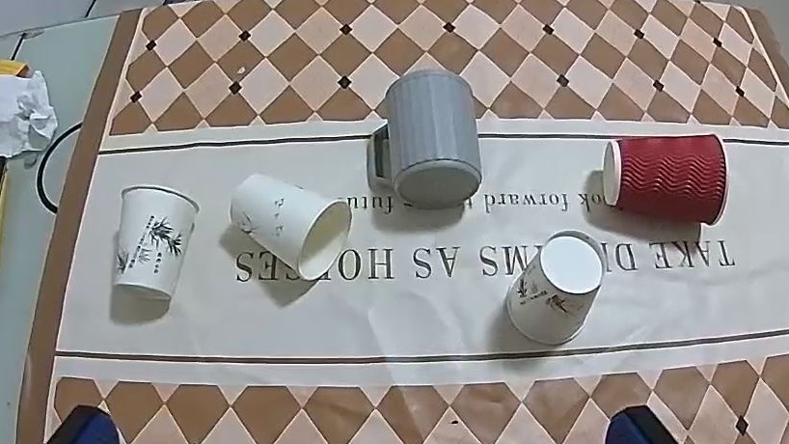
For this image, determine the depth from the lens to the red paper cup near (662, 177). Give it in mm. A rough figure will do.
approx. 479 mm
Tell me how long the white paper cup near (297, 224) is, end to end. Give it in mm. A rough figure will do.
approx. 107 mm
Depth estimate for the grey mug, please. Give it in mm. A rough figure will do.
approx. 486 mm
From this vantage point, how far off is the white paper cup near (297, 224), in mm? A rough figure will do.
approx. 472 mm
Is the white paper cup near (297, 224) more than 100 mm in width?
nope
